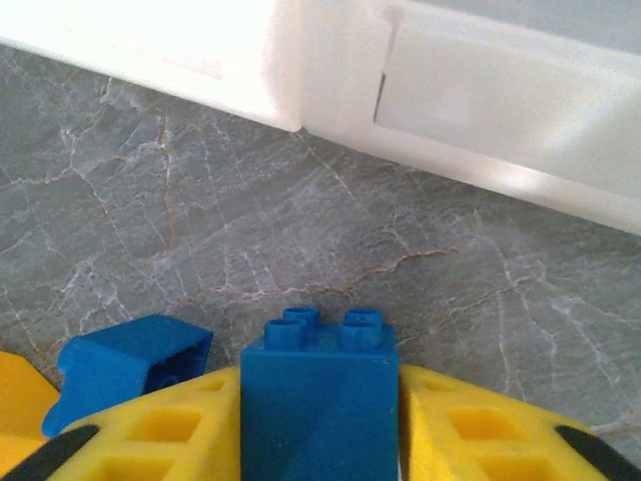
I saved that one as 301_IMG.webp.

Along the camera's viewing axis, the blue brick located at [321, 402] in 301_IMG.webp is eight centimetres out.
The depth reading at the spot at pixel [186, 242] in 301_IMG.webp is twelve centimetres.
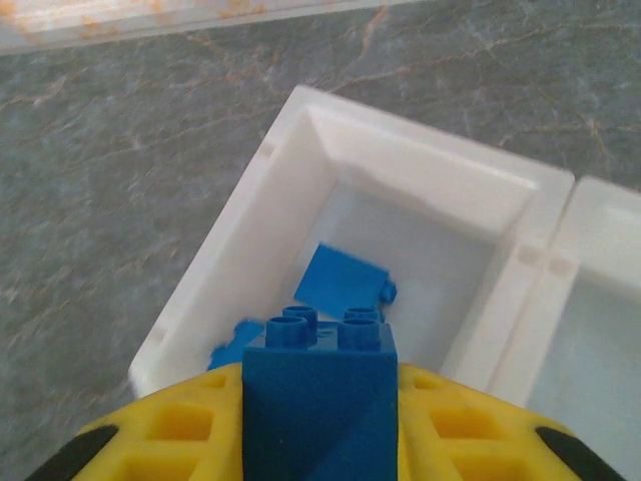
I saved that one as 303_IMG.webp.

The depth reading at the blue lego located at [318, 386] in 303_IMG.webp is eight centimetres.
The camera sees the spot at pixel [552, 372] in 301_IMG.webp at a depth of ten centimetres.
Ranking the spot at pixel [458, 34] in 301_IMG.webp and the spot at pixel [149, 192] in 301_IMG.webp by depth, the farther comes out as the spot at pixel [149, 192] in 301_IMG.webp.
